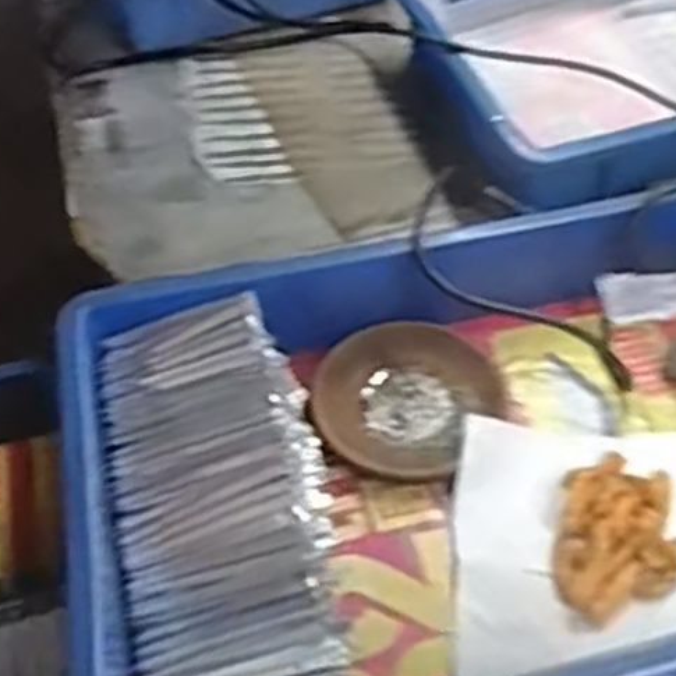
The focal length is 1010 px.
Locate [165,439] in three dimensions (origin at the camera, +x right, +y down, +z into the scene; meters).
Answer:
(-0.090, 0.052, 0.538)

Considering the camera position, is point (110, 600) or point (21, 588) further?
point (21, 588)

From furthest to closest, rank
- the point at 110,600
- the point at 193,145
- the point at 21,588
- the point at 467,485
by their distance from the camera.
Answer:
1. the point at 193,145
2. the point at 21,588
3. the point at 467,485
4. the point at 110,600

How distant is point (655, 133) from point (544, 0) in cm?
25.6

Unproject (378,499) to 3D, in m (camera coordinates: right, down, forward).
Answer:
(0.023, 0.089, 0.574)

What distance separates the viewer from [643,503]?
21.60 inches

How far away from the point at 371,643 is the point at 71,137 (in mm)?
478

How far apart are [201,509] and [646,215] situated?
0.33m

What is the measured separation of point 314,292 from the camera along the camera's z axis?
1.998ft

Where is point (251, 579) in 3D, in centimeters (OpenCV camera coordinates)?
(-4.1, 11.6, 50.6)

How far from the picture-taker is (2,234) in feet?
5.21

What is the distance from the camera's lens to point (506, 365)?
63.0 cm

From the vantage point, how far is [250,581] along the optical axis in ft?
1.66

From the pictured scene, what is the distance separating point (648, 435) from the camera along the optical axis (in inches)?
23.23

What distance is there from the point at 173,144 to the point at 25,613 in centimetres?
35.5

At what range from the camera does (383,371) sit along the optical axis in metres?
0.62

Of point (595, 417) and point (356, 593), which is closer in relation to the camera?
point (356, 593)

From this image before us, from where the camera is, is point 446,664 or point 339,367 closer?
point 446,664

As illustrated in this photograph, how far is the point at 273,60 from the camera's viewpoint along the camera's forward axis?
33.69 inches

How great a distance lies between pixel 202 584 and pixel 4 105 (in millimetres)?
1397

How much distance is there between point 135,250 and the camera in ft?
2.37

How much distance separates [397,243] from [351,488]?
0.481ft

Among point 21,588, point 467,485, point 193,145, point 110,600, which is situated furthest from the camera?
point 193,145
